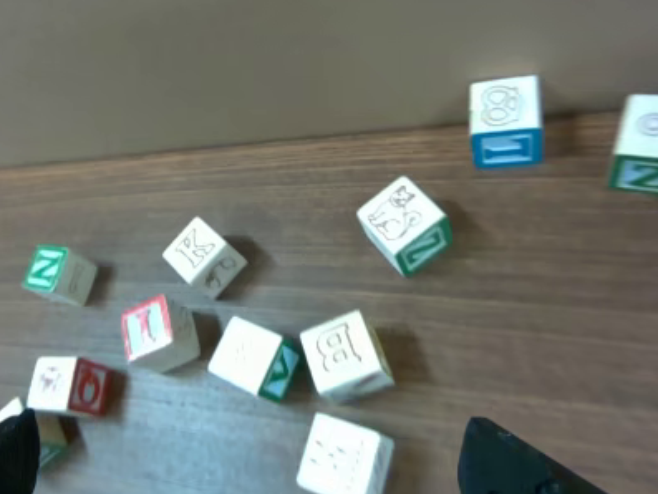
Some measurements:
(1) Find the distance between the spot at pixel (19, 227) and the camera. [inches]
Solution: 15.2 inches from the camera.
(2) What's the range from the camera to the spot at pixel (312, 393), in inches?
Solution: About 10.6 inches from the camera.
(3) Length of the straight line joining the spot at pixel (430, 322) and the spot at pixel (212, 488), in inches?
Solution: The distance is about 5.3 inches.
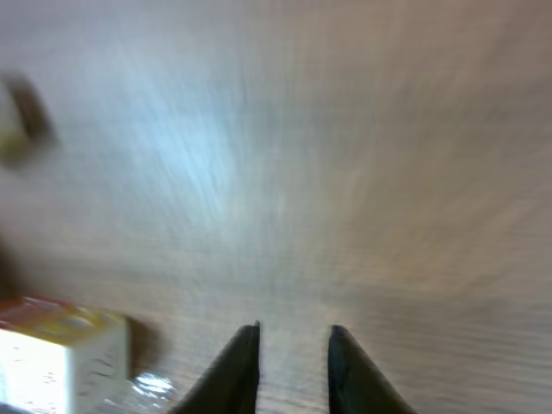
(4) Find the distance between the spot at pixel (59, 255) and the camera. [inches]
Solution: 6.7 inches from the camera.
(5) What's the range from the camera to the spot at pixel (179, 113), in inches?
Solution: About 5.5 inches from the camera.
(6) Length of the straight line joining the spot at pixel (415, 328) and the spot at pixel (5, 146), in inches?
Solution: The distance is about 7.4 inches.
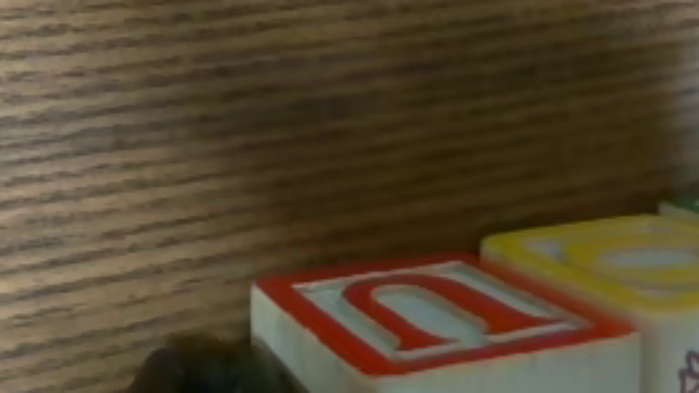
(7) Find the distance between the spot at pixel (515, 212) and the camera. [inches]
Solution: 4.7 inches from the camera.
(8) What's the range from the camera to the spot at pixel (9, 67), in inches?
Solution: About 3.3 inches from the camera.
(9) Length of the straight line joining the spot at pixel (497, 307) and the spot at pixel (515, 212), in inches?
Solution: The distance is about 1.1 inches.
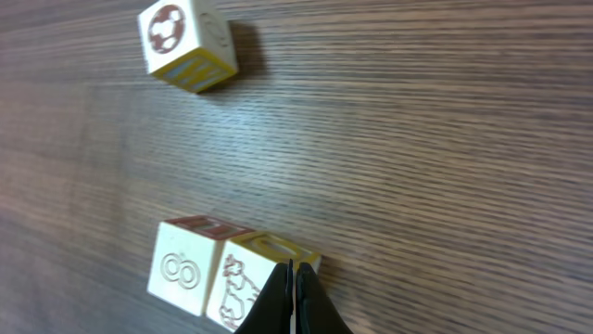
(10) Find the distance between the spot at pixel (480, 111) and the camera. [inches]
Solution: 4.2 inches from the camera.
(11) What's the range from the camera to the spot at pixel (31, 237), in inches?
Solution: About 8.1 inches from the camera.
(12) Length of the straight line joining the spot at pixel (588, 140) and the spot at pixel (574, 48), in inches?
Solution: The distance is about 1.2 inches.
